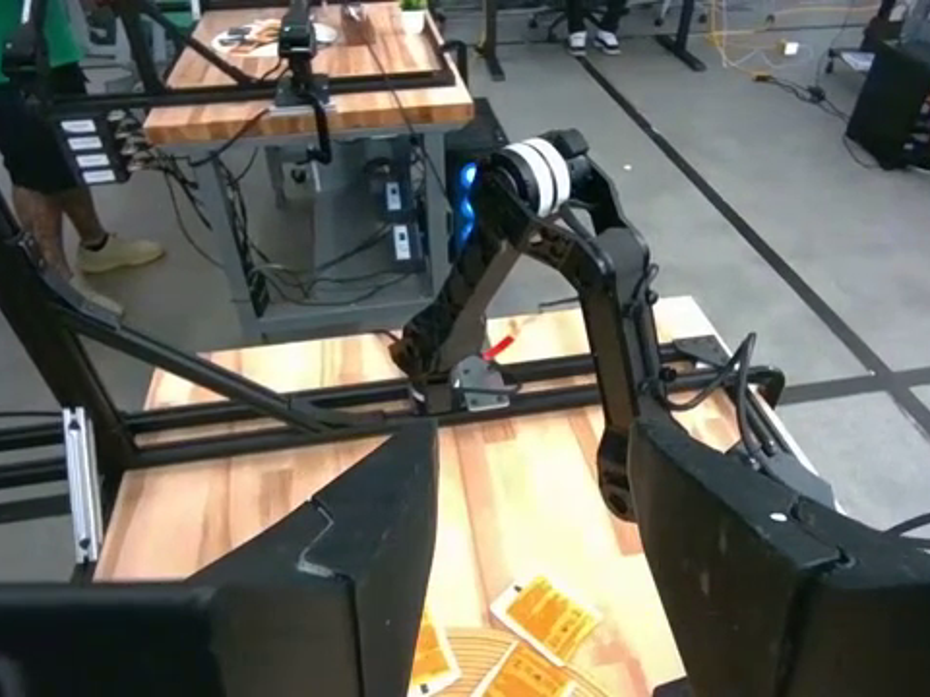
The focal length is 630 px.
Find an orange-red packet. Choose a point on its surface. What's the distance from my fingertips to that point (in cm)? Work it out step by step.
Where the fingertips would meet: pixel (547, 450), depth ≈ 10.9 cm
Orange-red packet: pixel (553, 620), depth ≈ 57.3 cm
Forward = object depth − fingertip depth = 57.3 − 10.9 = 46.4 cm
Right of the fingertips ≈ 5.1 cm
Down from the fingertips ≈ 23.6 cm
Straight-line distance = √(forward² + right² + down²) = √(46.4² + 5.1² + 23.6²) = 52.3 cm
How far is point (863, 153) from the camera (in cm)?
331.2
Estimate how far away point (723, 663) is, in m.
0.076
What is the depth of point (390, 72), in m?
1.634
